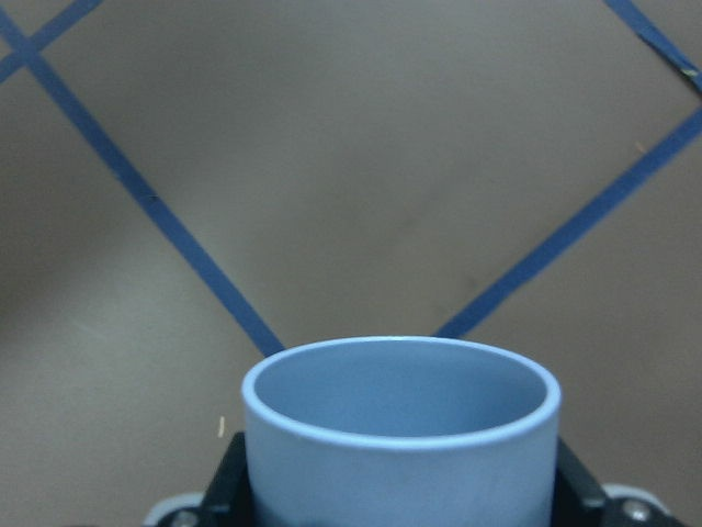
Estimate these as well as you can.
Tell me the distance from the viewpoint to point (500, 403). (in millimeters)
roughly 194 millimeters
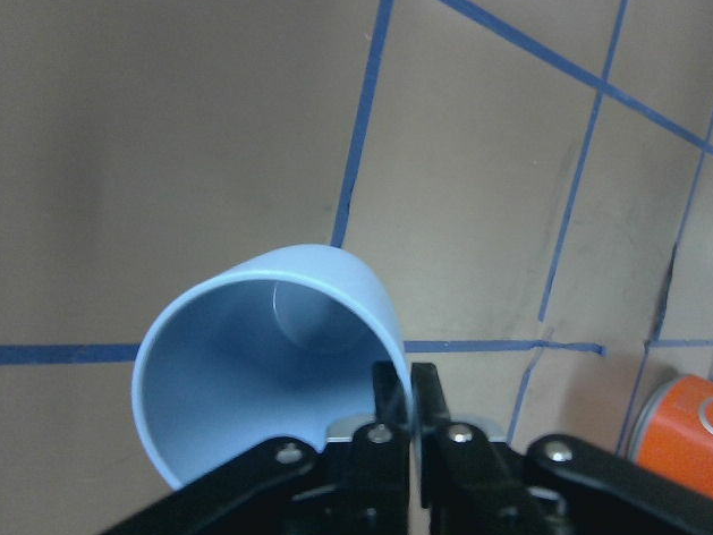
Tell me the distance from the viewpoint to point (379, 86). (in millimeters)
roughly 326 millimeters
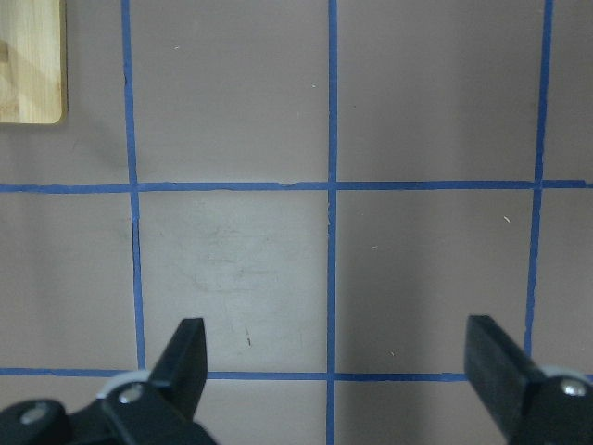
Tell me the distance from the viewpoint to point (456, 227). (in millimeters)
roughly 515 millimeters
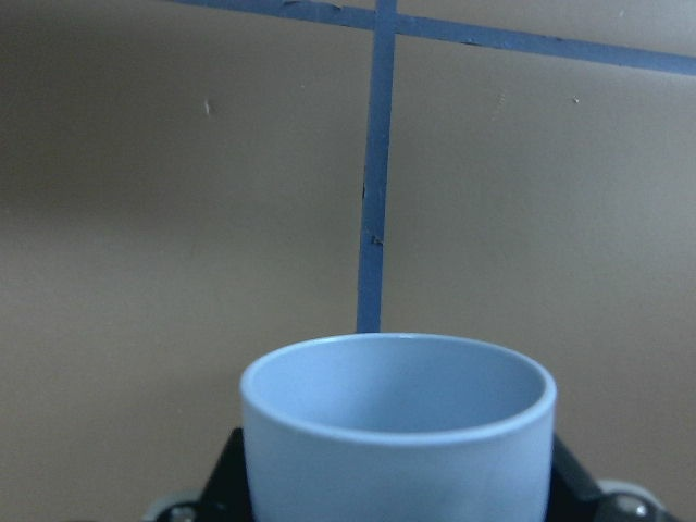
Tell me the distance from the viewpoint to point (127, 53). (in millimeters)
roughly 214 millimeters
